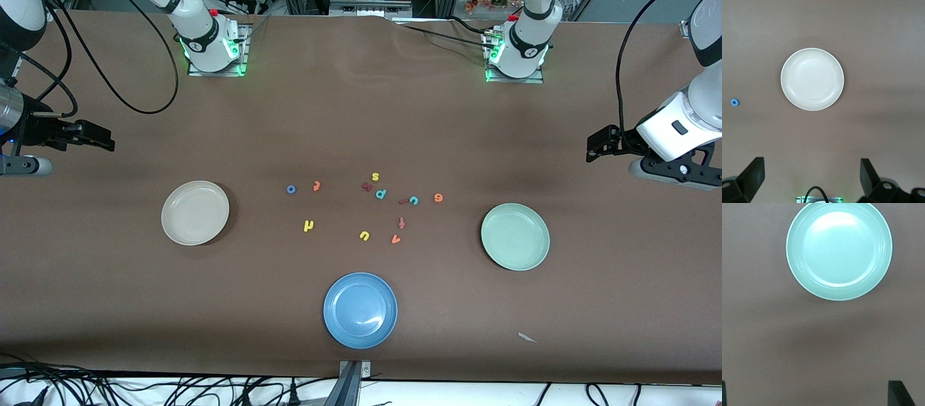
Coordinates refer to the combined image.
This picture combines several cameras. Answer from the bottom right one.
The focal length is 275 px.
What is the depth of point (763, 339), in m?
0.56
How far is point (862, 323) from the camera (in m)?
0.56
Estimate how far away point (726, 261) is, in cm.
53.2
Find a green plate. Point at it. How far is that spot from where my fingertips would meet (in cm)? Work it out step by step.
Where the fingertips would meet: at (808, 386), depth ≈ 16.4 cm
Green plate: at (838, 247), depth ≈ 52.4 cm
Forward = object depth - fingertip depth = 52.4 - 16.4 = 36.0 cm
Right of the fingertips ≈ 3.5 cm
Down from the fingertips ≈ -13.1 cm
Distance = √(forward² + right² + down²) = √(36.0² + 3.5² + (-13.1)²) = 38.5 cm
